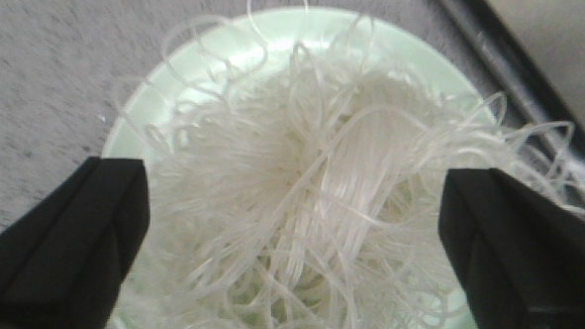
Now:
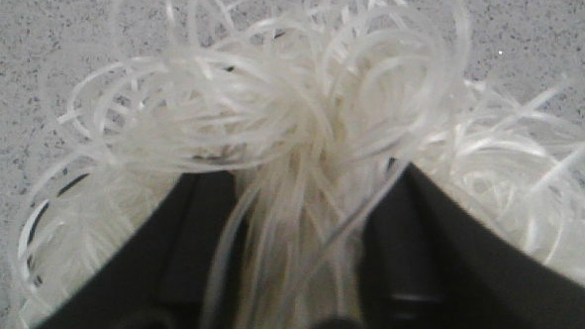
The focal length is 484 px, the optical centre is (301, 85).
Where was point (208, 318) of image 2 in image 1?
on the gripper
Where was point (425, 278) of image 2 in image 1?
on the gripper
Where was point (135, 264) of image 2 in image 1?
on the gripper
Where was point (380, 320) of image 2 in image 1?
on the gripper
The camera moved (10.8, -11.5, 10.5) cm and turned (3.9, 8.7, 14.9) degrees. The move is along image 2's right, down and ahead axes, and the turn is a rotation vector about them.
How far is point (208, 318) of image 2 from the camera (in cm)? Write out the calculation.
In image 1: it moves with the camera, so can't triangulate
Depth by eye ≈ 7.6 cm
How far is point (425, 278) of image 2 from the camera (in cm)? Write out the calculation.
In image 1: it moves with the camera, so can't triangulate
Depth by eye ≈ 8.3 cm
